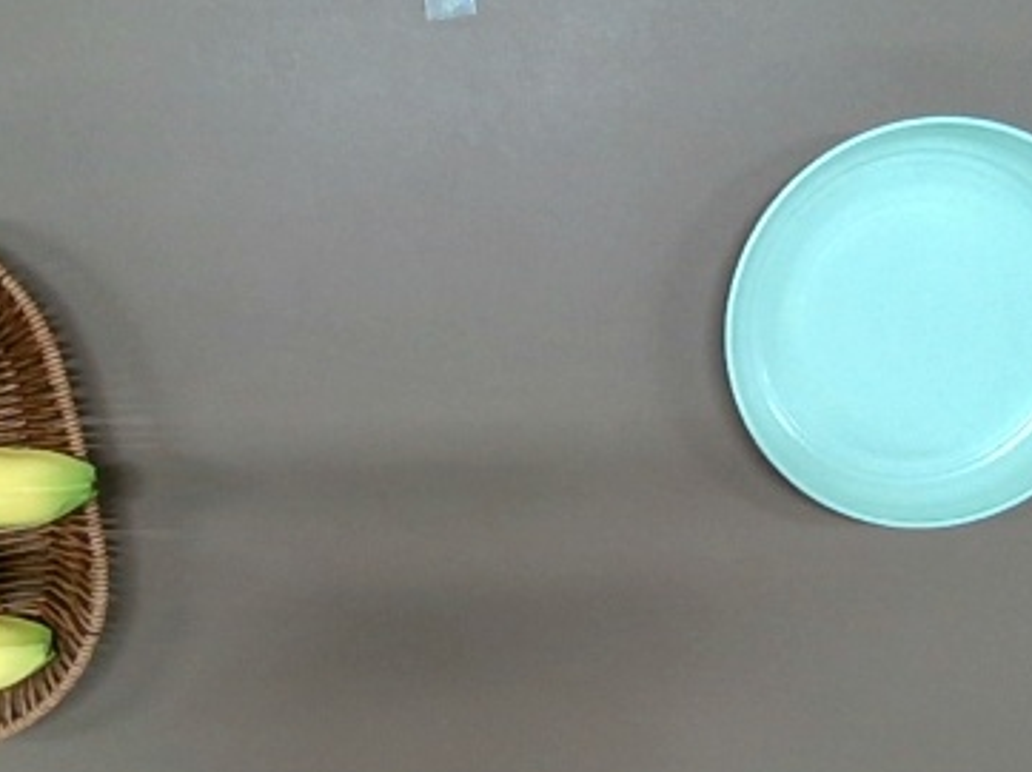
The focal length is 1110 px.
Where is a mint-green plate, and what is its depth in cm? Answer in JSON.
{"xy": [936, 291], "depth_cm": 53.5}
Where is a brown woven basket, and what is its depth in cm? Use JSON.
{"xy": [9, 397], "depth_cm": 54.1}
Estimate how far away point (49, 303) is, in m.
0.54
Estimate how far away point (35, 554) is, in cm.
55.5
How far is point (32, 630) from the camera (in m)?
0.54
